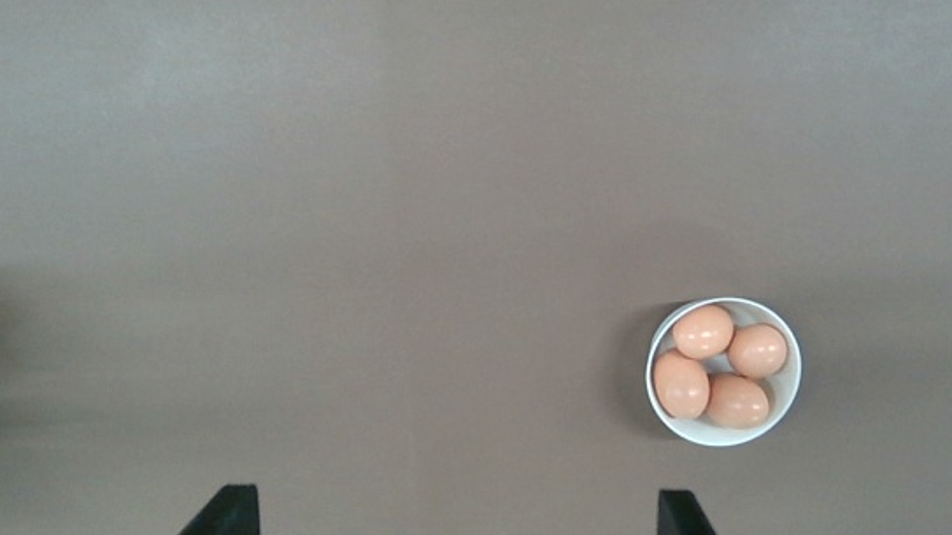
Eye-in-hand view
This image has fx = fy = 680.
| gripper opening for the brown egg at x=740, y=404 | 4.4 centimetres |
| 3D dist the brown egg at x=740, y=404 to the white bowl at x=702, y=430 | 3.9 centimetres |
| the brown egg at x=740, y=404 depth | 51.4 centimetres |
